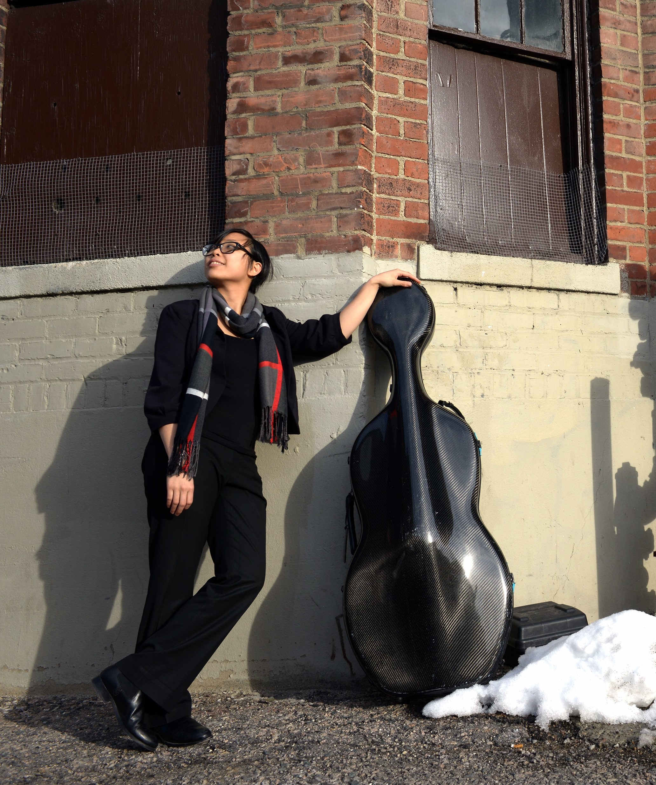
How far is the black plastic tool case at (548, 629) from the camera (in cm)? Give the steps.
Edges: (503, 658), (584, 614)
Real span ≈ 37.6 cm
Apparent span = √((584 − 503)² + (658 − 614)²) = 92 px
Focal length ≈ 690 px
Depth = focal length × real span ÷ apparent span = 690 × 37.6 ÷ 92 = 282.0 cm
